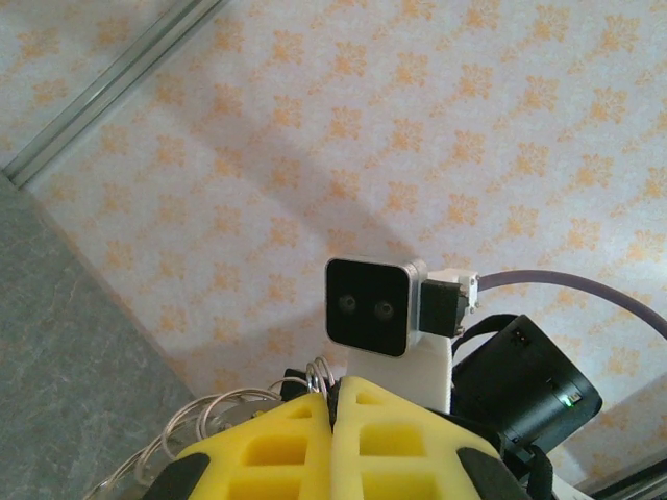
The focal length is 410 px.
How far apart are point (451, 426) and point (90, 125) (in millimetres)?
740

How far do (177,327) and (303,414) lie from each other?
0.686 metres

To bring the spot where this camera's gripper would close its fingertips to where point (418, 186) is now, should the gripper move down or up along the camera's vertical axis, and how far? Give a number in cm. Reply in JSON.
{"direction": "up", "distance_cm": 13.4}

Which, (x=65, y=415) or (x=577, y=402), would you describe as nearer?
(x=577, y=402)

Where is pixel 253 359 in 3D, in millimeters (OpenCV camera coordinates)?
(-129, 188, 706)

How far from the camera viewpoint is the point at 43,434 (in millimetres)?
434

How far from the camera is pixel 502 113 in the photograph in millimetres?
604

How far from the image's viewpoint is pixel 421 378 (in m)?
0.189

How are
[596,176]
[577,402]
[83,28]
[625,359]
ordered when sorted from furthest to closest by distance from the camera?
[625,359], [596,176], [83,28], [577,402]

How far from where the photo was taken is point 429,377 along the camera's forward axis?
188mm

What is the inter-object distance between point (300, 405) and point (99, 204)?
0.716m

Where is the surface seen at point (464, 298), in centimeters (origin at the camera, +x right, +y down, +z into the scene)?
(5.9, 2.1, 17.9)

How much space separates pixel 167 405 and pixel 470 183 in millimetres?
570

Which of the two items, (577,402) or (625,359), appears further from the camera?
(625,359)

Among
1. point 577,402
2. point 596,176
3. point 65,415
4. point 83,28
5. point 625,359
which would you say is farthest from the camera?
point 625,359

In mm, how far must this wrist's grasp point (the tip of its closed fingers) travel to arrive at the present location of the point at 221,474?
39

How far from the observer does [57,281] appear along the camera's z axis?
1.918 ft

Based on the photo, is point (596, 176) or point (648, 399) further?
point (648, 399)

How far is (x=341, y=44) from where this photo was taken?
1.992 feet

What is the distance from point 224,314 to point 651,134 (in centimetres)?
70.9

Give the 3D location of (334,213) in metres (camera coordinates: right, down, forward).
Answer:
(0.009, -0.060, 0.653)

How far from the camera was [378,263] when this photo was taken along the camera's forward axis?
17.7cm

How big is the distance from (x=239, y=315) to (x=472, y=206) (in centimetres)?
41.9

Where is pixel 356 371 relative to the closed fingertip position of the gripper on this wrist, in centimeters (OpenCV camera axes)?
(1.3, 2.5, 10.8)

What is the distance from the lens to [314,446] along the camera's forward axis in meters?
0.066

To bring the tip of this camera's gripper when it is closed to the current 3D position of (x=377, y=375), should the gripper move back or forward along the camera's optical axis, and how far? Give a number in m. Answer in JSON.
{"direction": "forward", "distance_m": 0.104}

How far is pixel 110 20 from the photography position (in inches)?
20.92
